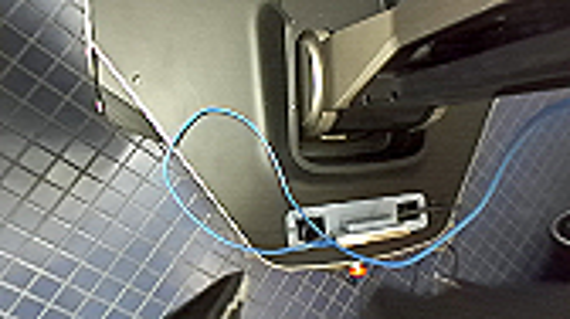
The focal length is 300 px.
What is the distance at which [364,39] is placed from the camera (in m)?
0.263

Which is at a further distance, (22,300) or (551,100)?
(551,100)

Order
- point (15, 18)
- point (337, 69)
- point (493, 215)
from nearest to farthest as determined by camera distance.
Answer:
1. point (337, 69)
2. point (15, 18)
3. point (493, 215)

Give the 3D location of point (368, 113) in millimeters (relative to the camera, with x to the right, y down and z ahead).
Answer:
(100, -63, 350)

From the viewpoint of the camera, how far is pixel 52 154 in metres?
0.599

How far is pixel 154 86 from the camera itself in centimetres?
34.8

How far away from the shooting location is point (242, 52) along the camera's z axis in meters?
0.376

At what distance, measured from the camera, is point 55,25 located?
57.8 cm

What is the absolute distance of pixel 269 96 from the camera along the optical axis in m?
0.382

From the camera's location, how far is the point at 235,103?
1.235 ft

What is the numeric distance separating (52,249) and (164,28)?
53.8 centimetres

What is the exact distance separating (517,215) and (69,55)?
133.3 centimetres

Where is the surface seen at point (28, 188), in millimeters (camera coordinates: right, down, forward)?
(-496, 40, 595)

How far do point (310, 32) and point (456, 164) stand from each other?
1.023 ft

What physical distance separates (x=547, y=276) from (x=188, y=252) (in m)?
1.244

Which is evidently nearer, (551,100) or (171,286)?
(171,286)

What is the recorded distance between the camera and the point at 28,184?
0.594 meters

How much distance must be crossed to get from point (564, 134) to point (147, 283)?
4.514 ft

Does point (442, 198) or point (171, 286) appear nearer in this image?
point (442, 198)

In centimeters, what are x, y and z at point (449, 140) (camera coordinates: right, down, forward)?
(25.9, -4.2, 46.6)

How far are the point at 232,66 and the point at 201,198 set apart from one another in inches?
15.29

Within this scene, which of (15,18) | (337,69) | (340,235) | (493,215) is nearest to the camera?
(337,69)

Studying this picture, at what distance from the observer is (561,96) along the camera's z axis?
39.70 inches
